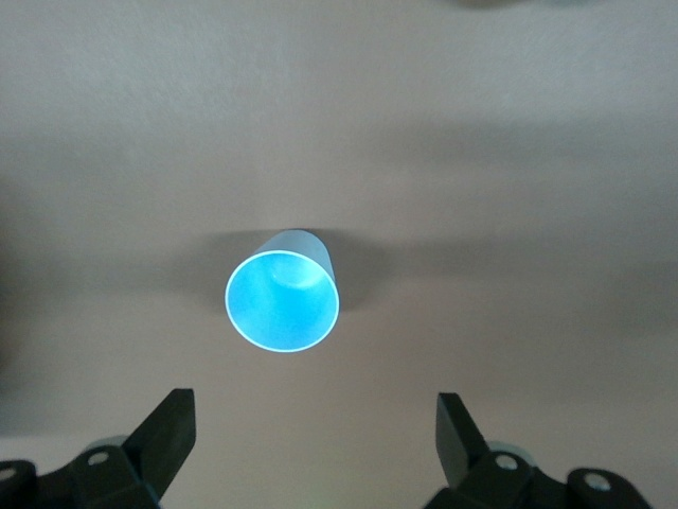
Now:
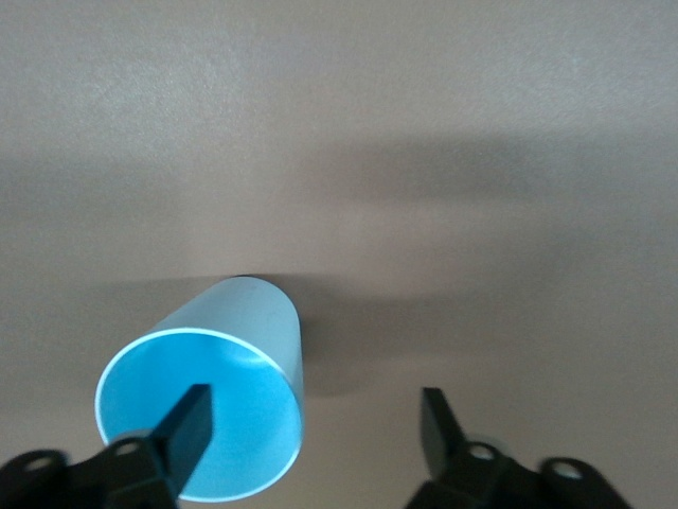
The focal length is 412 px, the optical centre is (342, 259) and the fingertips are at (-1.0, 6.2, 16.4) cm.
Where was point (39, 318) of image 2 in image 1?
[158, 256]
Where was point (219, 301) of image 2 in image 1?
[290, 241]
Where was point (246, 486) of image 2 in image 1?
[298, 344]
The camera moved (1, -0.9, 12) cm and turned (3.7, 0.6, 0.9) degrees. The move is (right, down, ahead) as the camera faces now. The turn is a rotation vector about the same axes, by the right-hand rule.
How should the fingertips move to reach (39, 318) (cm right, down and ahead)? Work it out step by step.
In image 1: (158, 256)
Lens distortion: small
Corrected for the turn = (158, 256) rotated by (-3.7, -0.6, -0.9) degrees = (153, 286)
Parallax in x = 153 - 39 = 114 px
Pixels from centre = 153 - 342 = -189 px
Depth = (focal length * move right - pixels from centre * move ahead) / parallax = (412 * 1 - (-189) * 12) / 114 = (412 - (-2268)) / 114 = 2680 / 114 = 23.5 cm
Right of the camera: about -17.5 cm
Down from the camera: about 3.4 cm
Offset = (right, down, depth) - fingertips = (-17.5, 3.4, 23.5) - (-1.0, 6.2, 16.4) = (-16.5, -2.8, 7.1) cm
Is that point where the fingertips would close? no
